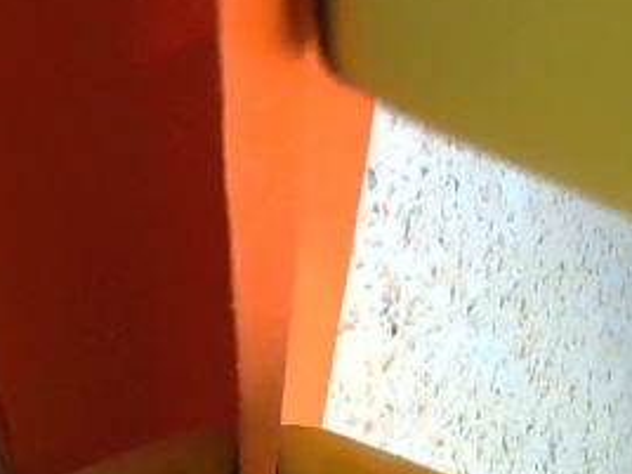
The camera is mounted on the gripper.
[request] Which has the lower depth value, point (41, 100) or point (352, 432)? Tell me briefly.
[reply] Looking at point (41, 100) and point (352, 432), the camera sits closer to point (41, 100).
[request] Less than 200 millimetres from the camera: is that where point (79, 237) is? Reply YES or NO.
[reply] YES.
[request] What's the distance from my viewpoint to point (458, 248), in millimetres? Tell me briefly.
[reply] The distance between the lens and point (458, 248) is 167 millimetres.
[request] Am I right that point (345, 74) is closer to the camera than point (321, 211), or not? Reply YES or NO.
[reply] YES.
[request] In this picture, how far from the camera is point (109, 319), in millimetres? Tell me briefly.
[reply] The z-distance from the camera to point (109, 319) is 86 millimetres.
